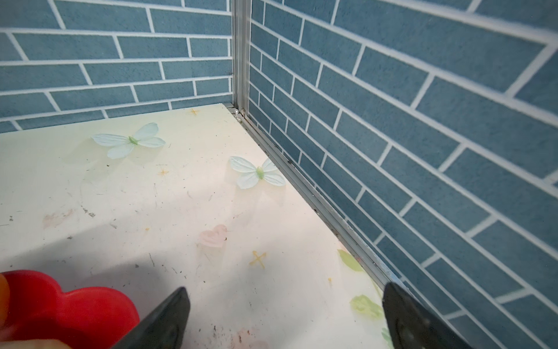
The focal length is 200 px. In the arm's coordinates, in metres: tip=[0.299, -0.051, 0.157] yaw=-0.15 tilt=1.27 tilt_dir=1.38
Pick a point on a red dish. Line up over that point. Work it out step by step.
Red dish: at (88, 316)
Going straight down, the gripper lands: below the picture
Gap right in the picture: about -0.148 m
Gap up in the picture: about 0.013 m
Picture right, in the arm's axes = (cos(yaw), sin(yaw)) = (cos(-0.15), sin(-0.15)) = (0.989, -0.149)
Picture up, in the arm's axes = (-sin(yaw), cos(yaw)) = (0.149, 0.989)
Move = gap right * picture right + gap up * picture up = -0.148 * (0.989, -0.149) + 0.013 * (0.149, 0.989) = (-0.144, 0.035) m
Goal = tip + move = (0.299, -0.051) + (-0.144, 0.035) = (0.155, -0.016) m
Length of the move = sqrt((-0.144)^2 + 0.035^2) = 0.148 m
Lined up already (within 0.02 m)? 0.148 >= 0.02, so no
